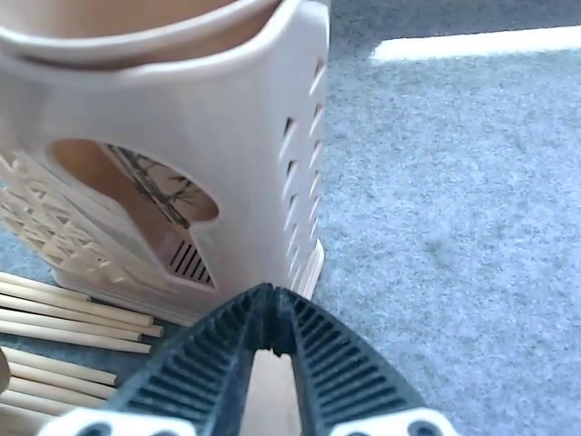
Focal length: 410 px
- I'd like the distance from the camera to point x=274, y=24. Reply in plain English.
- Around 7.6 centimetres.
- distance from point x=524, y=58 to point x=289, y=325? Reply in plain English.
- Around 32.5 centimetres, point to point.
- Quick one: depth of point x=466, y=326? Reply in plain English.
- The camera is 20.0 centimetres from point x=466, y=326.
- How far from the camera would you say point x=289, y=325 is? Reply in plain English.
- Maybe 11.0 centimetres.
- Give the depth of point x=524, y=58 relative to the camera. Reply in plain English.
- Roughly 32.9 centimetres from the viewpoint.
